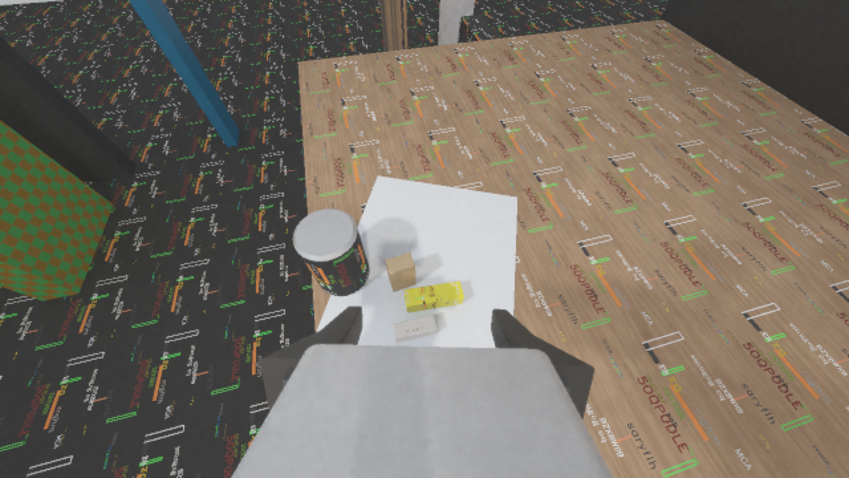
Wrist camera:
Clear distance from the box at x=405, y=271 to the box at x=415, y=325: 5.0 cm
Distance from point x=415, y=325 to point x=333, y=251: 13.9 cm
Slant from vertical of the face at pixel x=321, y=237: 90°
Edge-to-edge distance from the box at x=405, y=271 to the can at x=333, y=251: 2.9 cm
